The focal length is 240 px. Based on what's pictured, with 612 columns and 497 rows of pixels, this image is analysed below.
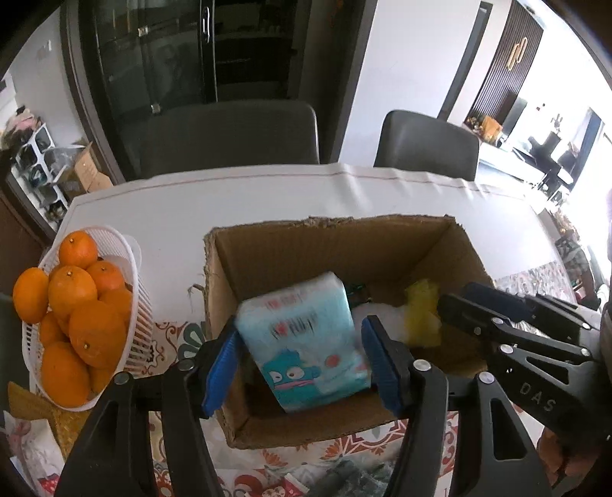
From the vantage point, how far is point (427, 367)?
0.071 metres

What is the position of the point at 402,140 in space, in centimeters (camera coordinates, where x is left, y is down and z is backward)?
(-23.8, -28.8, -47.6)

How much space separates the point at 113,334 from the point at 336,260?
0.773 ft

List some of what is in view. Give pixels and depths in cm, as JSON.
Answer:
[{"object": "cardboard box", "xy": [328, 249], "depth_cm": 20.8}]

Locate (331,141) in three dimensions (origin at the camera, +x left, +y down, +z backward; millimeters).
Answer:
(-172, -736, -1324)

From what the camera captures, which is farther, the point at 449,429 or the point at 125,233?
the point at 125,233

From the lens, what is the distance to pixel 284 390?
0.342ft

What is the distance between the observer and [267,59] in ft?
5.193

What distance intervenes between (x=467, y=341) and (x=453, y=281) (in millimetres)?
67

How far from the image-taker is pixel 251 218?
1.203 ft

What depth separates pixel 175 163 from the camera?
15.50 inches

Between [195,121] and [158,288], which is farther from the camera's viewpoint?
[195,121]

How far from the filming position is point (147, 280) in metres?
0.290

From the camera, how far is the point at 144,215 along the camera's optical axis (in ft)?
1.139

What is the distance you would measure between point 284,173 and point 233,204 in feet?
0.393

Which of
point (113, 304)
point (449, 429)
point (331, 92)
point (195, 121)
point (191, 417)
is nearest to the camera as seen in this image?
point (191, 417)

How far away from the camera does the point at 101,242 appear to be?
249 mm

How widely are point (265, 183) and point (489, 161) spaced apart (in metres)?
2.734
